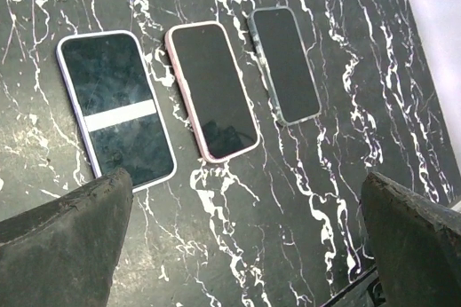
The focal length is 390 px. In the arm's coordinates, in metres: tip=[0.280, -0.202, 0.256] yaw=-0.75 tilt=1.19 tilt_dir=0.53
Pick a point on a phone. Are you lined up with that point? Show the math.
Phone: at (199, 50)
Where the gripper would land if lowered straight down: (87, 200)
Gap right in the picture: about 0.096 m
Gap up in the picture: about 0.164 m
Picture right, in the arm's axes = (cos(yaw), sin(yaw)) = (cos(-0.75), sin(-0.75)) = (0.732, -0.682)
Picture up, in the arm's axes = (-sin(yaw), cos(yaw)) = (0.682, 0.732)
Move = gap right * picture right + gap up * picture up = 0.096 * (0.732, -0.682) + 0.164 * (0.682, 0.732) = (0.182, 0.055) m
Target = tip + move = (0.280, -0.202) + (0.182, 0.055) = (0.462, -0.147) m
Distance to move = sqrt(0.182^2 + 0.055^2) = 0.190 m
Lined up (within 0.02 m)? 0.190 >= 0.02, so no
